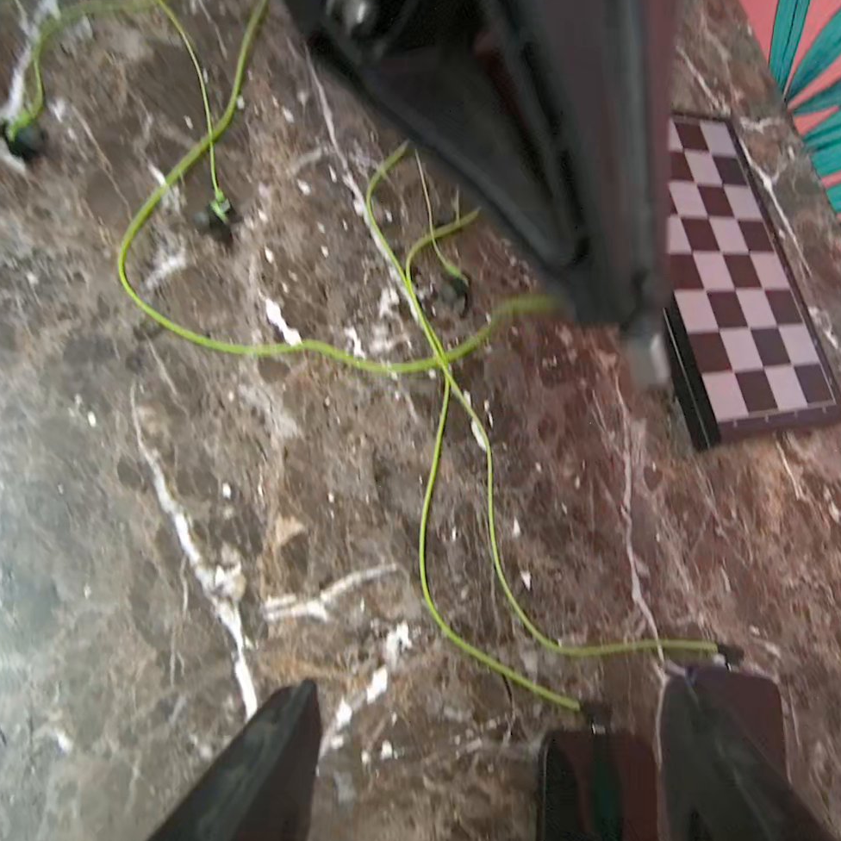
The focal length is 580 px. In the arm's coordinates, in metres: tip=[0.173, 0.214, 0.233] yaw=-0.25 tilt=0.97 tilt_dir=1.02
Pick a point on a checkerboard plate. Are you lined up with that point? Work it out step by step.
Checkerboard plate: at (752, 367)
Where the gripper would land if lowered straight down: (306, 688)
Offset right in the picture ≈ 0.296 m
Offset up in the picture ≈ 0.204 m
Picture right, in the arm's axes = (cos(yaw), sin(yaw)) = (cos(-0.25), sin(-0.25)) = (0.969, -0.247)
Picture up, in the arm's axes = (-sin(yaw), cos(yaw)) = (0.247, 0.969)
Move = offset right · picture right + offset up · picture up = 0.296 · (0.969, -0.247) + 0.204 · (0.247, 0.969) = (0.337, 0.125) m
Goal = tip + move = (0.173, 0.214) + (0.337, 0.125) = (0.510, 0.339) m
Distance to move = √(0.337² + 0.125²) = 0.359 m
Lined up (within 0.02 m)? 0.359 ≥ 0.02, so no
